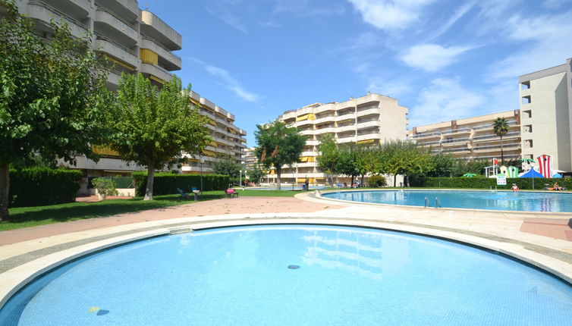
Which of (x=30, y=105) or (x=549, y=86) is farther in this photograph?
(x=549, y=86)

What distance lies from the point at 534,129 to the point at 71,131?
70.0m

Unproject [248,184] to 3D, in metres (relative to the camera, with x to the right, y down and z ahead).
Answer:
(-8.69, 5.00, 66.19)

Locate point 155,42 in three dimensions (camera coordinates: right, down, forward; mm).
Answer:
(-18924, -17600, 41625)

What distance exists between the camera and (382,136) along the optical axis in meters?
65.9

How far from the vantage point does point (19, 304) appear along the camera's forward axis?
487cm

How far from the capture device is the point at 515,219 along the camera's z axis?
1214cm

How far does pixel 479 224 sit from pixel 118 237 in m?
12.8

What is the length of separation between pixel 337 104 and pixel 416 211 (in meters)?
62.0

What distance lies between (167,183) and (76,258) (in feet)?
78.4

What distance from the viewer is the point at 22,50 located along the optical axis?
1237 cm

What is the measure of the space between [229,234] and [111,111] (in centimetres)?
1430

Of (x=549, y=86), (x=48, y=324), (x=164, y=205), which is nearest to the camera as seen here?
(x=48, y=324)

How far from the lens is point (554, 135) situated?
51.5 m

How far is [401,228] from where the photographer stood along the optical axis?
10305 millimetres

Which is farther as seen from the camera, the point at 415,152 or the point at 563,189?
the point at 415,152

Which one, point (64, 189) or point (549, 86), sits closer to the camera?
point (64, 189)

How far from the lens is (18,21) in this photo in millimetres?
12633

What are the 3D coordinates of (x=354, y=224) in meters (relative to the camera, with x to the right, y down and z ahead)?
(2.77, 2.49, 11.53)

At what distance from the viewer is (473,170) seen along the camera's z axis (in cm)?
6206

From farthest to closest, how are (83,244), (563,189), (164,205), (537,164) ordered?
(537,164) → (563,189) → (164,205) → (83,244)

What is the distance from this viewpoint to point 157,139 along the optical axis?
1930 centimetres

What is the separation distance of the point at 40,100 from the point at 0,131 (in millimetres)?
1853
